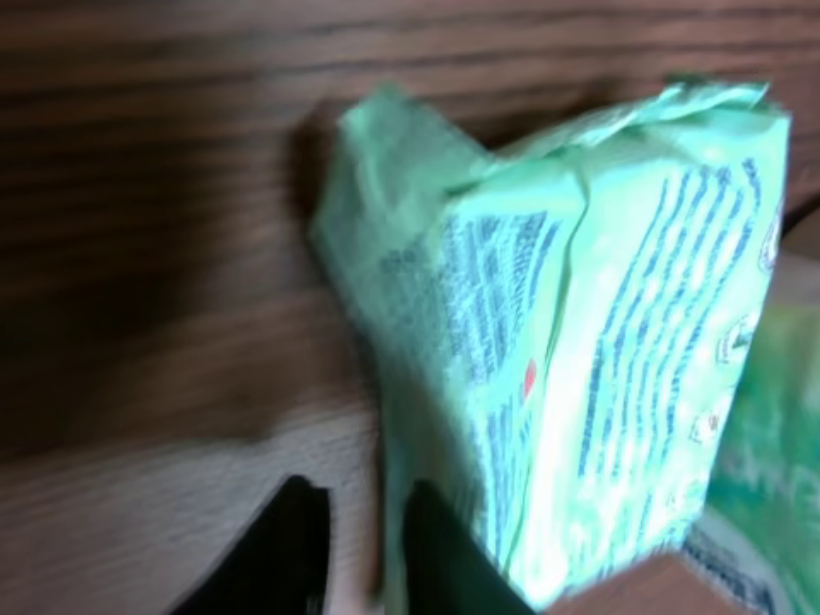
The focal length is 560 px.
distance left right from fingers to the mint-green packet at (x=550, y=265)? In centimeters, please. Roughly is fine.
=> 3 right
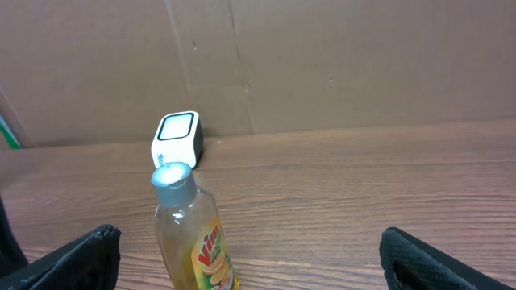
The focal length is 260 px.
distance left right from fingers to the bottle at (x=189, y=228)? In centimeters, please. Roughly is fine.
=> 5 left
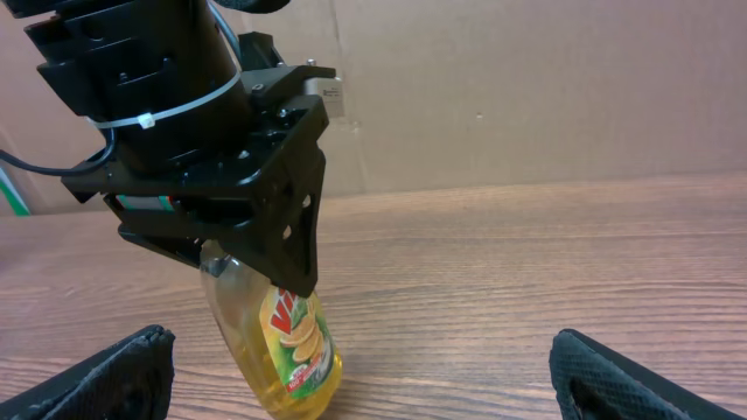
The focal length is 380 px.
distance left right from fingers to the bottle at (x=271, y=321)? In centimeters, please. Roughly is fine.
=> 5 left
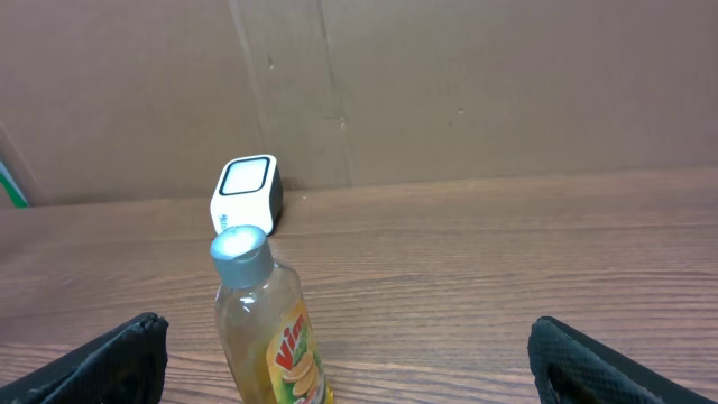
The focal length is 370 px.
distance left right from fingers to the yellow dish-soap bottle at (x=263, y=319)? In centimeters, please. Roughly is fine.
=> 5 left
